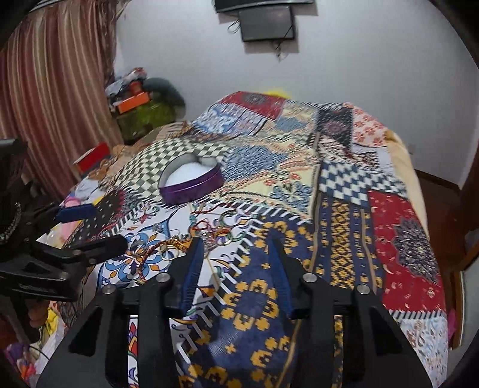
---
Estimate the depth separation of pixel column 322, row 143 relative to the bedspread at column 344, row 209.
19.3 centimetres
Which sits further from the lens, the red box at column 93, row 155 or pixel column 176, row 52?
Pixel column 176, row 52
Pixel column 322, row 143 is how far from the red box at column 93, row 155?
131.8 centimetres
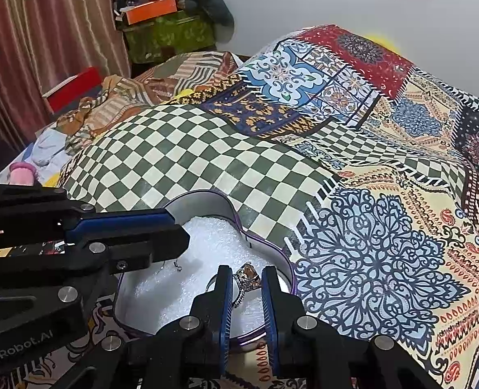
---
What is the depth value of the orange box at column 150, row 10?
104.1 centimetres
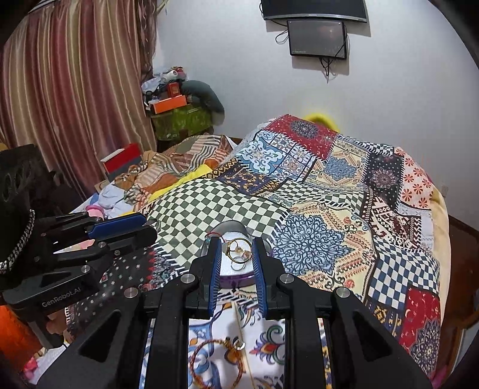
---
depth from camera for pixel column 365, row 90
83.4 centimetres
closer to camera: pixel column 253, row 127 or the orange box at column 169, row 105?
The orange box at column 169, row 105
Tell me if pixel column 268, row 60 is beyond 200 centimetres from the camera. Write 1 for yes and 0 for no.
0
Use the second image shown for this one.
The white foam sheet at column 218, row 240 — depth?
15.5 centimetres
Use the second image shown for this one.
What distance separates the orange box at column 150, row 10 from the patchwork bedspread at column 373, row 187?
144.5 centimetres
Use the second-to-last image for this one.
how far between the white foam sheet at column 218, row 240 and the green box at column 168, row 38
145.1 centimetres
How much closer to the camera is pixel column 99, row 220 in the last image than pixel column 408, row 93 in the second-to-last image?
27.2 centimetres
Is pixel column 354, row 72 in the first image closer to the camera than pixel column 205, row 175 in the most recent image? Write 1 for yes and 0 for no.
0
